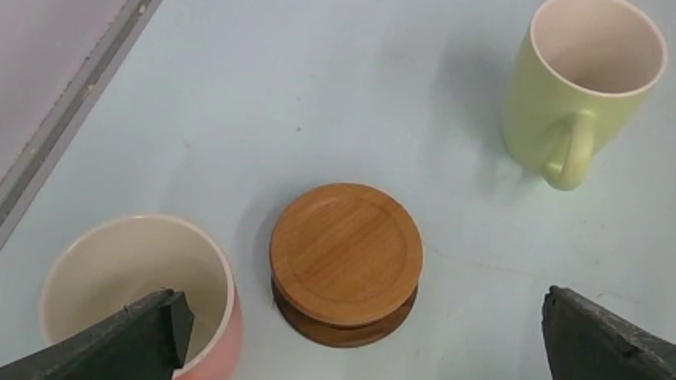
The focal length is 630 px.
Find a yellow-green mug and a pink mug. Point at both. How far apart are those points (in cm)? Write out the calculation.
Yellow-green mug: at (591, 60), depth: about 40.8 cm
Pink mug: at (132, 257), depth: about 30.5 cm
Gap in the image plane: about 29.0 cm
Depth gap = 40.8 - 30.5 = 10.3 cm
Straight-line distance = sqrt(gap in the image plane^2 + depth gap^2) = sqrt(29.0^2 + 10.3^2) = 30.8 cm
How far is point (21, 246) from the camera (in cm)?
39.1
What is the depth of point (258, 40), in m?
0.48
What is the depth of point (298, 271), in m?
0.36
